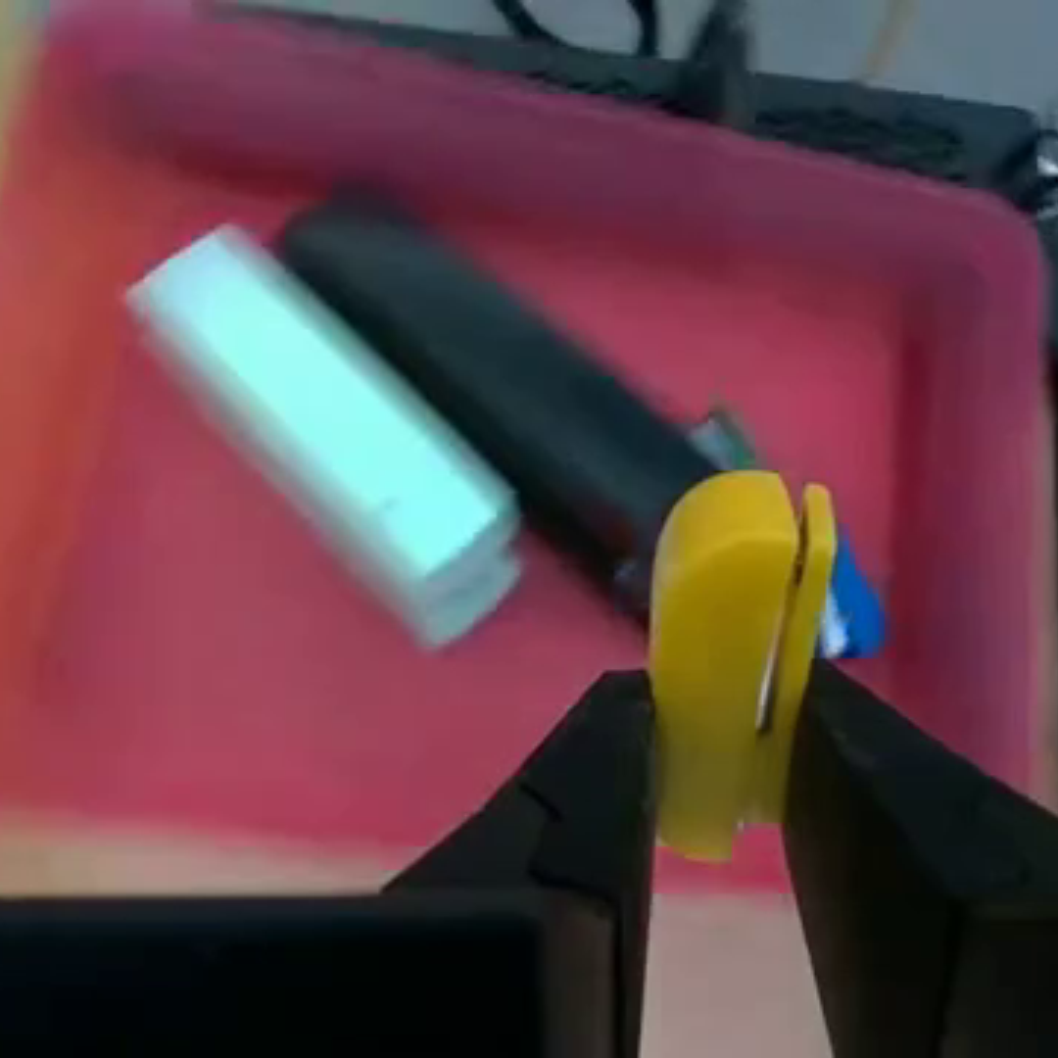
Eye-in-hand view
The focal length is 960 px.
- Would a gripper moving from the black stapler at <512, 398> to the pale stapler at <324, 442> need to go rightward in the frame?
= no
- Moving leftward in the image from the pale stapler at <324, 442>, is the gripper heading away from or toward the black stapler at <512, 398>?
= away from
